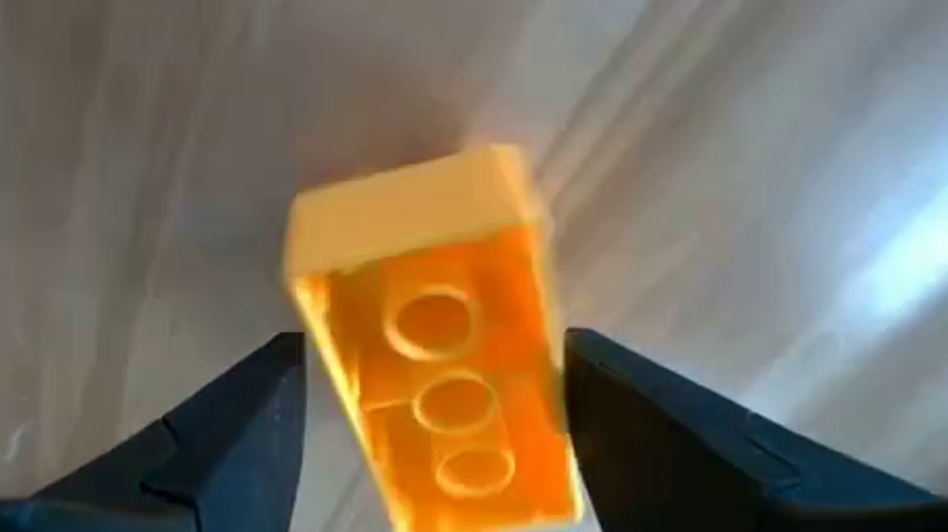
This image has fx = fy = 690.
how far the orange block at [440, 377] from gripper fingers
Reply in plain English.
Straight-line range from the fingertips to the orange block at [440, 377]: 1.2 centimetres.
